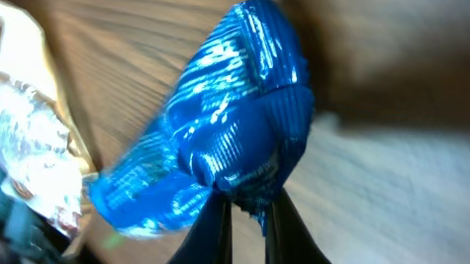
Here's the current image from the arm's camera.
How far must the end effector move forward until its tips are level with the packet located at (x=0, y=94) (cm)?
Approximately 13.4 centimetres.
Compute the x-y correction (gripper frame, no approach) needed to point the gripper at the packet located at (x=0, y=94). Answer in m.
0.181 metres to the left, then 0.030 metres down.
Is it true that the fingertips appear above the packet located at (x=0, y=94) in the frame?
No.
